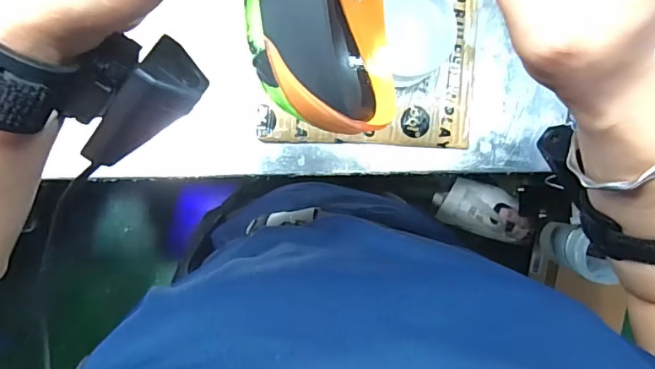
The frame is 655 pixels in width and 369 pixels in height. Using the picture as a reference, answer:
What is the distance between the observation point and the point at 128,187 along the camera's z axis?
130.9cm

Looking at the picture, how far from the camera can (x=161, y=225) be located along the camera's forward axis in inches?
52.93

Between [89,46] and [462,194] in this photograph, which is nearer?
[89,46]

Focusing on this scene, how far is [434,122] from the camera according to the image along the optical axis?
0.53 meters

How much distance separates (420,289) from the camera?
0.668 feet

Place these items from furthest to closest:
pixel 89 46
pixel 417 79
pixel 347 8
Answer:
pixel 417 79 > pixel 347 8 > pixel 89 46

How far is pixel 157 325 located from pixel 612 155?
207 mm

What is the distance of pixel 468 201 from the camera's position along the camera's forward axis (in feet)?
4.02

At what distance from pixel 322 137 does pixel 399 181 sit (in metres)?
0.83

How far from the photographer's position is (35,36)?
17.7cm

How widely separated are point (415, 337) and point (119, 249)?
4.234 feet

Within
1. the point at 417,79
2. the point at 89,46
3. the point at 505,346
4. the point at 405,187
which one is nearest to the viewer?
the point at 505,346

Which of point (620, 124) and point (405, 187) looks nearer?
point (620, 124)

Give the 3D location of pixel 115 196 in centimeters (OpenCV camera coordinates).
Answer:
(-55.5, 3.1, 130.0)

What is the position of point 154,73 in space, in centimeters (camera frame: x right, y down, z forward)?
(-7.2, -4.7, 20.8)

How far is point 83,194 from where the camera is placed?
1270 millimetres

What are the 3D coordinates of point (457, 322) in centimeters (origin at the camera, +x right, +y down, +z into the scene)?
(5.0, 5.3, 18.3)

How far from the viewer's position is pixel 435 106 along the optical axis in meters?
0.53

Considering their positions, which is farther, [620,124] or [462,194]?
[462,194]

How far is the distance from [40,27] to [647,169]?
0.842 feet

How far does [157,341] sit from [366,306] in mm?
79

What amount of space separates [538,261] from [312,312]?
4.007ft

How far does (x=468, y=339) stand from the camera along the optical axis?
17.5 centimetres
